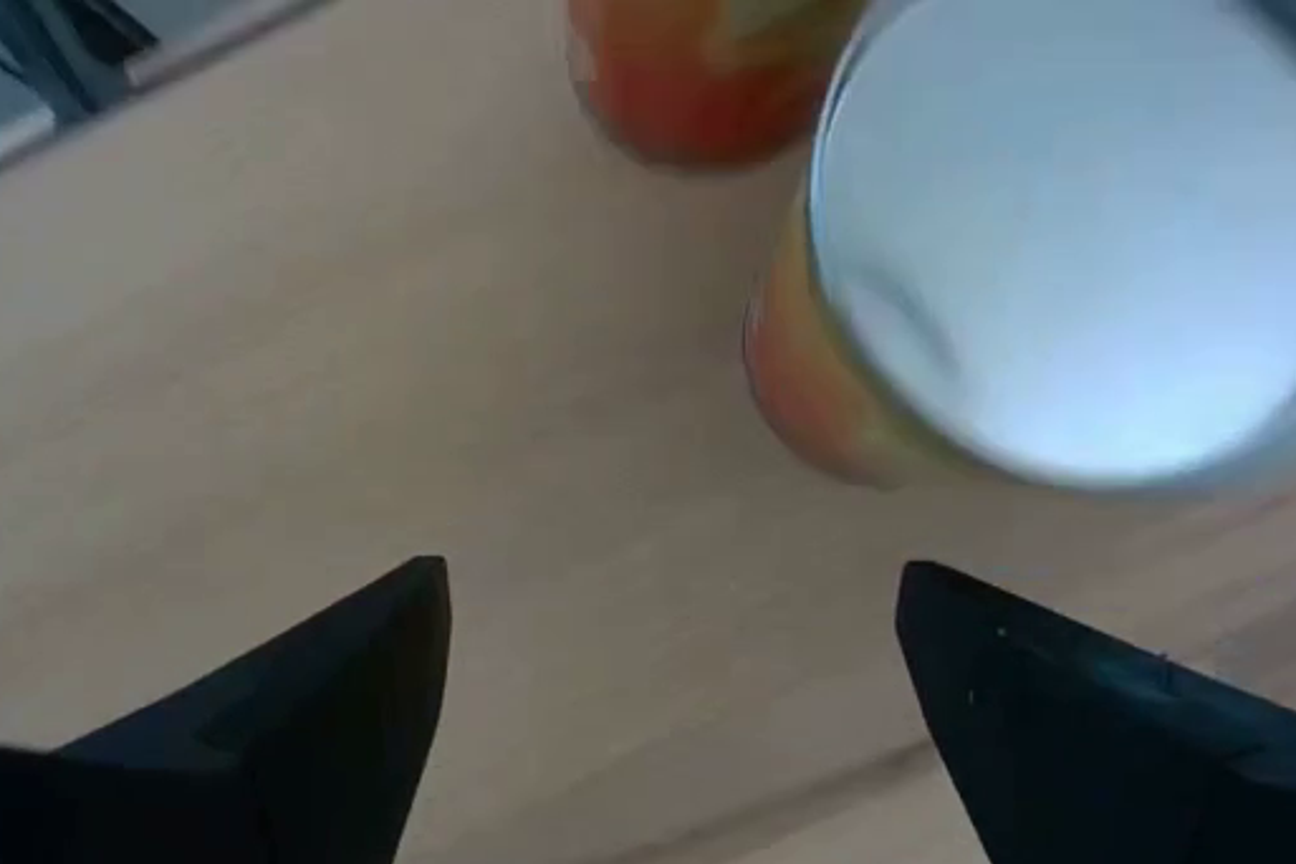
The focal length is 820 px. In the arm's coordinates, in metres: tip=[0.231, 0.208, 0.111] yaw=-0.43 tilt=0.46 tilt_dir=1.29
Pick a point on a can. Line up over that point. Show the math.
Can: pixel (1082, 304)
Where the gripper would land: (685, 581)
Error right in the image ≈ 0.042 m
Error up in the image ≈ 0.033 m
Image right, in the arm's axes = (cos(yaw), sin(yaw)) = (cos(-0.43), sin(-0.43)) = (0.909, -0.417)
Image up, in the arm's axes = (-sin(yaw), cos(yaw)) = (0.417, 0.909)
Move = error right * image right + error up * image up = 0.042 * (0.909, -0.417) + 0.033 * (0.417, 0.909) = (0.052, 0.012) m
New position = tip + move = (0.231, 0.208) + (0.052, 0.012) = (0.283, 0.220) m
Length of the move = sqrt(0.052^2 + 0.012^2) = 0.053 m
Lined up to begin with (within 0.02 m)? 0.053 >= 0.02, so no
